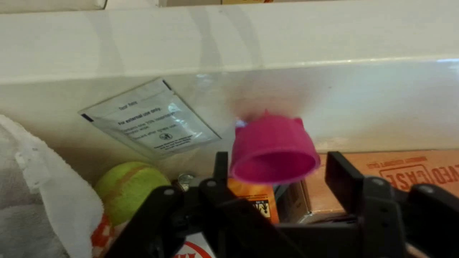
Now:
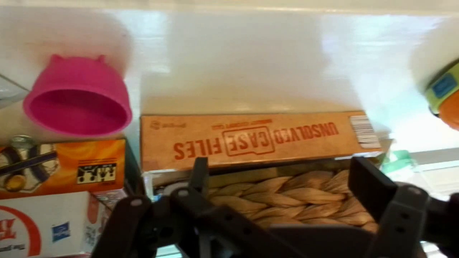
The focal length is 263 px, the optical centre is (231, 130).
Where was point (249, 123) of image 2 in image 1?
[403, 161]
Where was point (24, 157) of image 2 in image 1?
[187, 192]
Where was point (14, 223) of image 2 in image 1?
[195, 257]
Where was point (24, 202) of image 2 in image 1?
[198, 237]
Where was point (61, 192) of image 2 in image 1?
hidden
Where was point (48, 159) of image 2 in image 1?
hidden
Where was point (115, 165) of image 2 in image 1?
[267, 201]
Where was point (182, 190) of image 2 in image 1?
on the gripper
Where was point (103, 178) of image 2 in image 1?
hidden
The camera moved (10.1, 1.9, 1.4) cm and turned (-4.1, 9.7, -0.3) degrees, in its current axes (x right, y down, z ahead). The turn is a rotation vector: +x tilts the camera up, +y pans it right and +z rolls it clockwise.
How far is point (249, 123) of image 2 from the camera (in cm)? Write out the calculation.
In image 1: (403, 161)
Lens distortion: small
Corrected for the turn = (403, 161) rotated by (4.1, -9.7, 0.3) degrees = (344, 141)
Shift in x = 344 − 249 = 95 px
Pixels from centre = 344 − 231 = 113 px
Depth = (focal length × move right − pixels from centre × move ahead) / shift = (263 × 10.1 − 113 × 1.4) / 95 = (2656.3 − 158.2) / 95 = 2498.1 / 95 = 26.3 cm
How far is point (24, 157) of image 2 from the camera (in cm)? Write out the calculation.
In image 1: (187, 192)
Lens distortion: small
Corrected for the turn = (187, 192) rotated by (4.1, -9.7, 0.3) degrees = (140, 174)
Shift in x = 140 − 24 = 116 px
Pixels from centre = 140 − 231 = -91 px
Depth = (focal length × move right − pixels from centre × move ahead) / shift = (263 × 10.1 − (-91) × 1.4) / 116 = (2656.3 − (-127.4)) / 116 = 2783.7 / 116 = 24.0 cm
